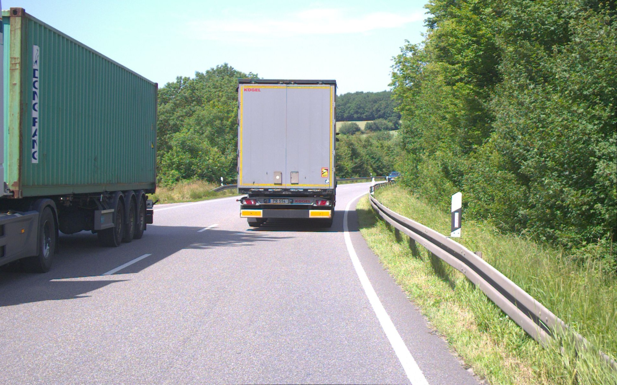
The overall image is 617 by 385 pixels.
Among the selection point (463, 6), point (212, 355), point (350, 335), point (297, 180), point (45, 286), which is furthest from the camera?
point (463, 6)

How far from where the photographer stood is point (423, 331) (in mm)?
10833

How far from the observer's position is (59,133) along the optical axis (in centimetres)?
1675

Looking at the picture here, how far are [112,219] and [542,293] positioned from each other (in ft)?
50.7

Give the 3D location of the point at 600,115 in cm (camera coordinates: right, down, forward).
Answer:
(375, -94, 1406)

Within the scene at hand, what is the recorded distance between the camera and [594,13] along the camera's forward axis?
48.4 ft

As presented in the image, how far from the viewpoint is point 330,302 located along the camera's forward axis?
43.3 ft

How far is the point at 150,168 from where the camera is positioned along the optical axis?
81.2 feet

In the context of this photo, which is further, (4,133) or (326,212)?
(326,212)

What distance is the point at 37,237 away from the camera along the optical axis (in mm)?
15436

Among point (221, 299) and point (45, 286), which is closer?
point (221, 299)

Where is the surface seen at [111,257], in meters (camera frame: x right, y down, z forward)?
(-3.45, 1.20, 19.45)

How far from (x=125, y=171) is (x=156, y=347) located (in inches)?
503

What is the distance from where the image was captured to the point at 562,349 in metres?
7.28

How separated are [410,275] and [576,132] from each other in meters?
3.12

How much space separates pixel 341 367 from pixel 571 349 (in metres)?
2.15

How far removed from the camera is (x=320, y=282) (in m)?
15.5

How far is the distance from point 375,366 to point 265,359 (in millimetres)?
910

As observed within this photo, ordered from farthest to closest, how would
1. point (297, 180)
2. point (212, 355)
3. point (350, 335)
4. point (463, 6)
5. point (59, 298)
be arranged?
point (463, 6) → point (297, 180) → point (59, 298) → point (350, 335) → point (212, 355)

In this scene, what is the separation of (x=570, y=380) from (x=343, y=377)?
191 centimetres

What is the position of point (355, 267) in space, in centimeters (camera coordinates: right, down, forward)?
(80, 128, 1807)

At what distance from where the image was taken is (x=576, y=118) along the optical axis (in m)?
13.7

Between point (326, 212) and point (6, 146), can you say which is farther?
point (326, 212)
